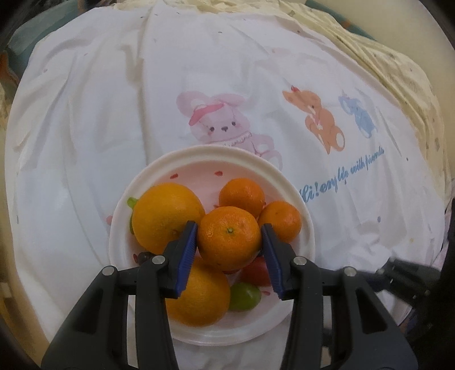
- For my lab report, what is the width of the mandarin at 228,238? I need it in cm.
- I'd put it at 4.0 cm.
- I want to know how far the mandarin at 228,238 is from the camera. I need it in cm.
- Maybe 10.0 cm.
